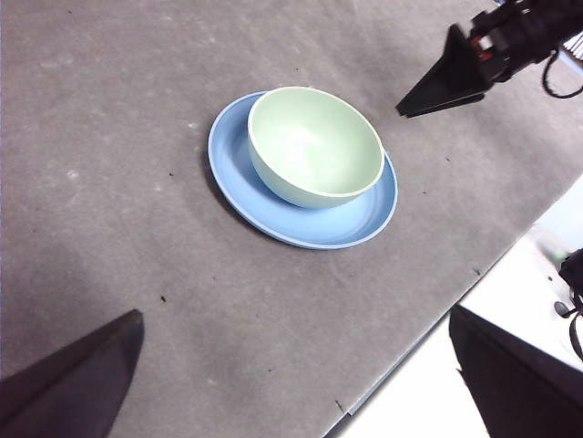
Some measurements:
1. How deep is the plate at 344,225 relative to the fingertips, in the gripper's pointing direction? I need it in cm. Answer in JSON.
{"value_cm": 27.7}
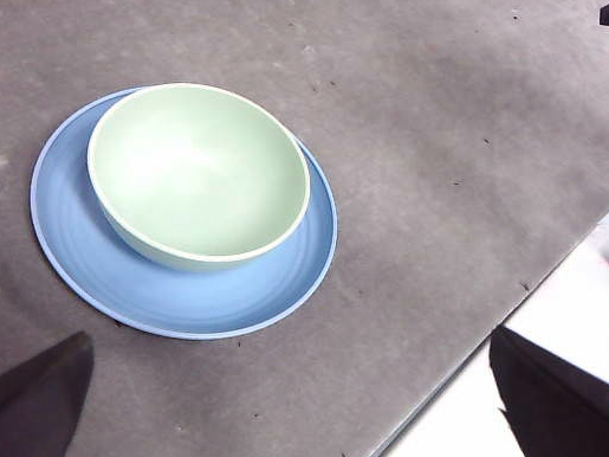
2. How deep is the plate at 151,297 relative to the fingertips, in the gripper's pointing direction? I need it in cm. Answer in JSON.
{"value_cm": 18.9}
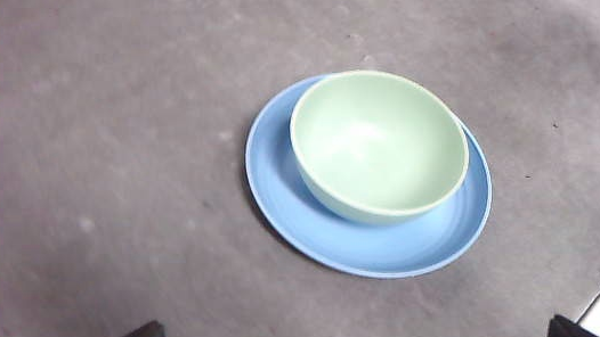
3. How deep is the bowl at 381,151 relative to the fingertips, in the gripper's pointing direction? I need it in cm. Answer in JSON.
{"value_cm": 33.6}
